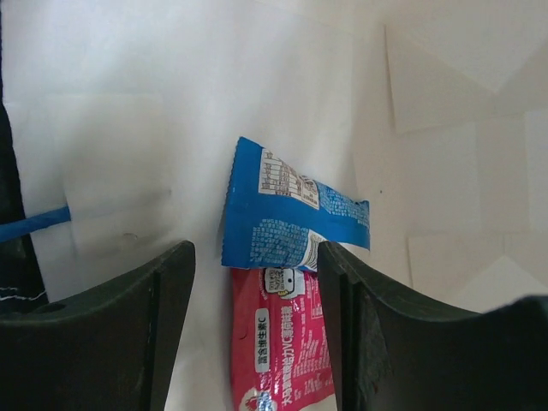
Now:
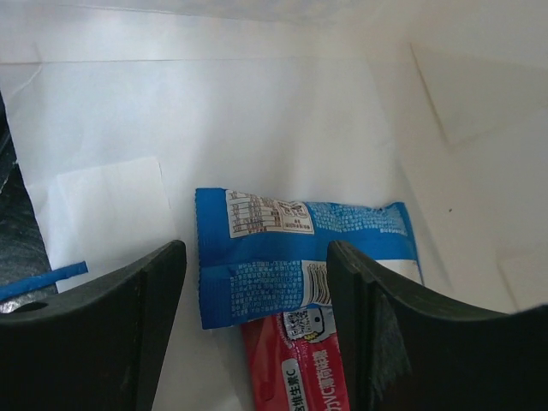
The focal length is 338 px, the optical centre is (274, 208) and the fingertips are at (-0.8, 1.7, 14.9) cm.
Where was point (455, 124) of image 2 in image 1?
[403, 116]
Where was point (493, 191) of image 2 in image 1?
[415, 181]
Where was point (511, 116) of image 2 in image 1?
[447, 122]
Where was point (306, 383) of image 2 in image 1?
[272, 330]
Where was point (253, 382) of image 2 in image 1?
[232, 321]
